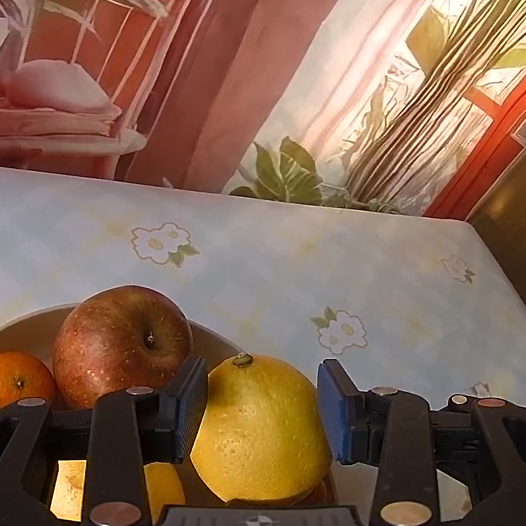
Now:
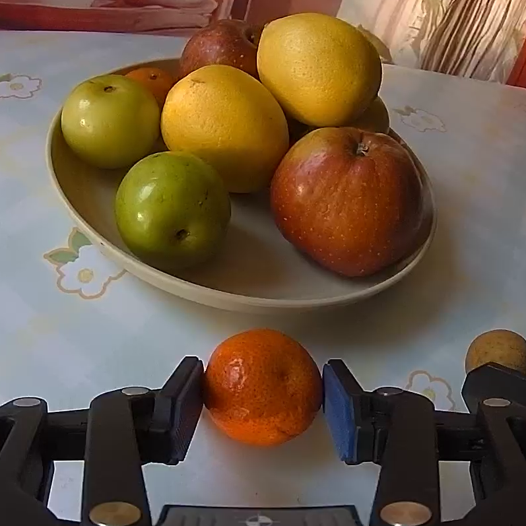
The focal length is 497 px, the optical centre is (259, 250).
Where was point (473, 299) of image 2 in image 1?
out of view
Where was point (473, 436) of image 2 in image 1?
on the gripper
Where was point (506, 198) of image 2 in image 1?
hidden
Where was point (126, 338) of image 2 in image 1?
out of view
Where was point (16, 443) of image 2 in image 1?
on the gripper
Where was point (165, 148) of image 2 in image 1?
hidden
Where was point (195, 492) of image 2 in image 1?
out of view
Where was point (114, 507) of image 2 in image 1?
on the gripper
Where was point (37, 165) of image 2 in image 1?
out of view
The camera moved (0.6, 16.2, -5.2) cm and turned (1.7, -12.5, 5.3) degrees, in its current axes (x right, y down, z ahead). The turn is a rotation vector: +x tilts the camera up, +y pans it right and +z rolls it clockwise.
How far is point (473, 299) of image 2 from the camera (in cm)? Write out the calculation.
In image 1: out of view, so can't triangulate
Estimated depth ≈ 24.0 cm
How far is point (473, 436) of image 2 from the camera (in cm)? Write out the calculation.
In image 1: it moves with the camera, so can't triangulate
Estimated depth ≈ 9.0 cm
